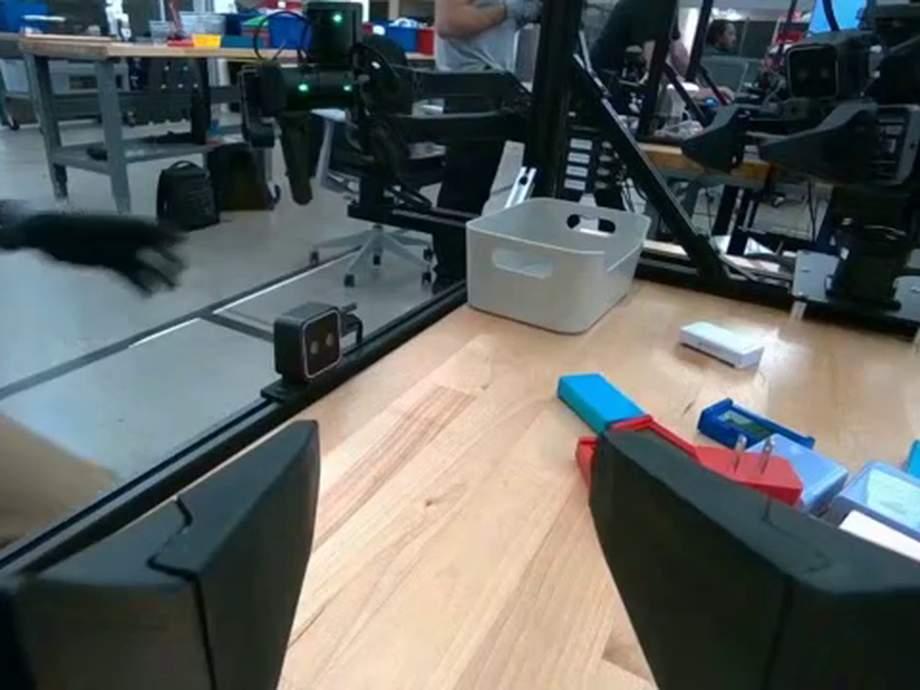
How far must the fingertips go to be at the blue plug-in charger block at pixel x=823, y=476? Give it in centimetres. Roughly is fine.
My estimate: 34 centimetres.
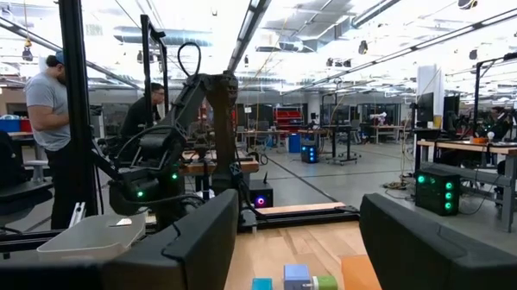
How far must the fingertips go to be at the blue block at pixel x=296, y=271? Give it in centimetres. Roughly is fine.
My estimate: 44 centimetres.
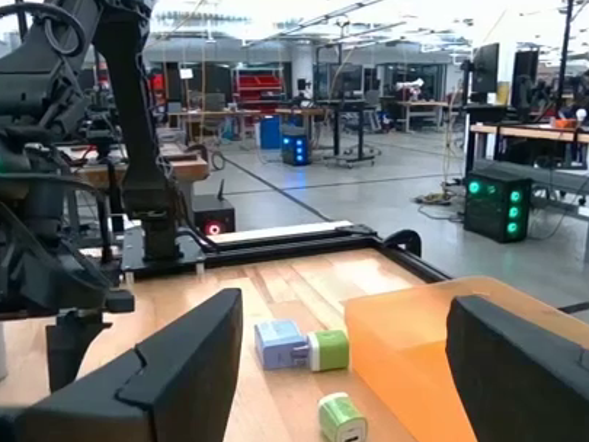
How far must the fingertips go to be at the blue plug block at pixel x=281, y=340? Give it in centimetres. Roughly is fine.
My estimate: 39 centimetres.
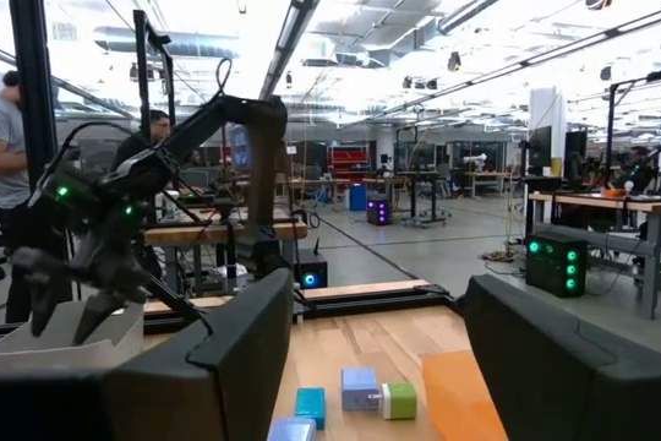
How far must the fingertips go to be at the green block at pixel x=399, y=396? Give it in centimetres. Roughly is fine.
My estimate: 40 centimetres.
